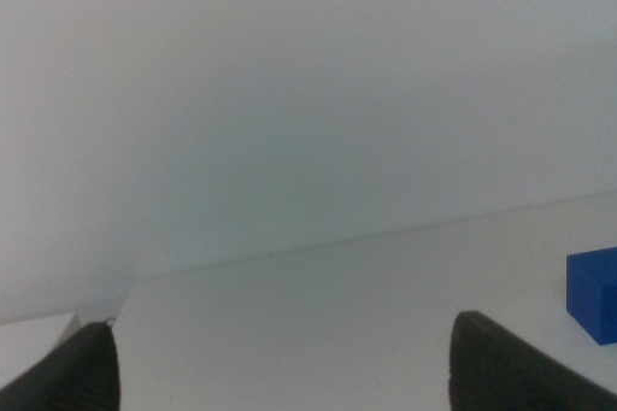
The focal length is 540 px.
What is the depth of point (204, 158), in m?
0.61
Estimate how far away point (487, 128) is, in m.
0.60
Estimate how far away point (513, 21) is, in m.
0.56
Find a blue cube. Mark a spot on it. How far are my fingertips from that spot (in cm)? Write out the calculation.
Where the fingertips would meet: pixel (289, 350), depth ≈ 11.9 cm
Blue cube: pixel (610, 293), depth ≈ 38.0 cm
Forward = object depth − fingertip depth = 38.0 − 11.9 = 26.1 cm
Right of the fingertips ≈ 23.1 cm
Down from the fingertips ≈ 2.3 cm
Total distance = √(forward² + right² + down²) = √(26.1² + 23.1² + 2.3²) = 34.9 cm
